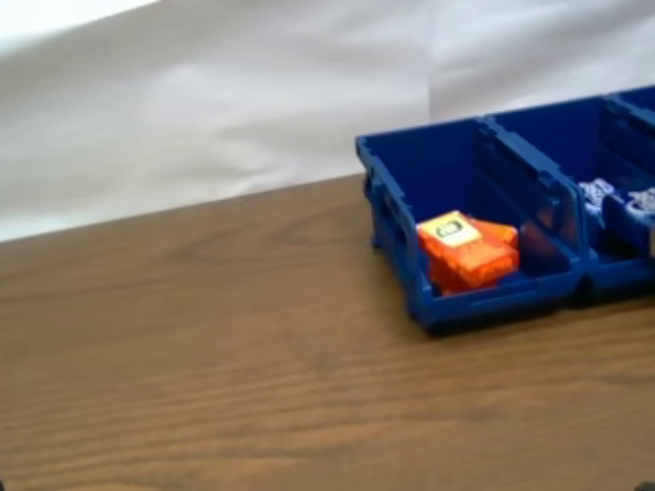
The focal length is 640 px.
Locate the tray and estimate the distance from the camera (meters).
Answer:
[476, 308], 0.380 meters

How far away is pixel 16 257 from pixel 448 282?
40.0 cm

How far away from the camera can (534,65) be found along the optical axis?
0.62m

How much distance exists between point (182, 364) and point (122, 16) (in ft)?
1.02

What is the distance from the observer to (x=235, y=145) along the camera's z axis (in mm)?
605

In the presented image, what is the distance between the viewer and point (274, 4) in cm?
55.2

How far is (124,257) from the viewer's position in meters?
0.55

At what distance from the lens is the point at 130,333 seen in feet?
1.45

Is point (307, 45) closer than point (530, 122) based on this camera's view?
No

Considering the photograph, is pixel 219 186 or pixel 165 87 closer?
pixel 165 87

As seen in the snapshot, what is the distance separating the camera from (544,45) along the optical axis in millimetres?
611

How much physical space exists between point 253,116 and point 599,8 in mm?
333

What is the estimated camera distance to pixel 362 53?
1.918 feet

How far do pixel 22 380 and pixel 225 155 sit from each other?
28.6 centimetres

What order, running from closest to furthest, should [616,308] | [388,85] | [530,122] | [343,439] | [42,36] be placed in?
[343,439]
[616,308]
[530,122]
[42,36]
[388,85]

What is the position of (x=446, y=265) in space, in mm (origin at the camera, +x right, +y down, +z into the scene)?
(74, 13, 400)

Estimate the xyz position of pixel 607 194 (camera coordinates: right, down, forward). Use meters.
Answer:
(0.186, -0.033, 0.432)

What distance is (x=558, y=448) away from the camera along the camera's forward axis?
12.14 inches

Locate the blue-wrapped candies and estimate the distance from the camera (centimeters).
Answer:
[652,206], 39.8 centimeters

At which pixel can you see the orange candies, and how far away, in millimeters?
(466,251), 399 millimeters
